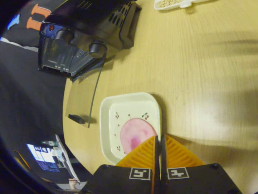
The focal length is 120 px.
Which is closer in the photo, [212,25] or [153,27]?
[212,25]

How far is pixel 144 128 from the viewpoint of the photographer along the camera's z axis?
16.6cm

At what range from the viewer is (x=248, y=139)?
0.064 m

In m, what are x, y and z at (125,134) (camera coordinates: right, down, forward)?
(-0.008, 0.074, 0.193)

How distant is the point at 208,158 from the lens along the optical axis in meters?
0.096

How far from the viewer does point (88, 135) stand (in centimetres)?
34.7

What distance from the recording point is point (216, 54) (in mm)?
105

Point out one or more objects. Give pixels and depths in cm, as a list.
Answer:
- oven [86, 28]: 15.5 cm
- white square plate [129, 110]: 20.0 cm

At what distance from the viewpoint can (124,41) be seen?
0.215 metres

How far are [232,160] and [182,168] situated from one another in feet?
0.265

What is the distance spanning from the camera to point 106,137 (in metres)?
0.227

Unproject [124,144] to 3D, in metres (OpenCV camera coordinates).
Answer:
(-0.013, 0.095, 0.193)

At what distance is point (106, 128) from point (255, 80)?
26.5 centimetres

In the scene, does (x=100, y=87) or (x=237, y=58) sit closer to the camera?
(x=237, y=58)

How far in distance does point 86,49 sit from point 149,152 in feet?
0.756

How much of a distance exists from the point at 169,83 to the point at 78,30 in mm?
178

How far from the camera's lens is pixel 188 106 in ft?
0.418

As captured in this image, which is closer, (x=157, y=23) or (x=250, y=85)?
(x=250, y=85)
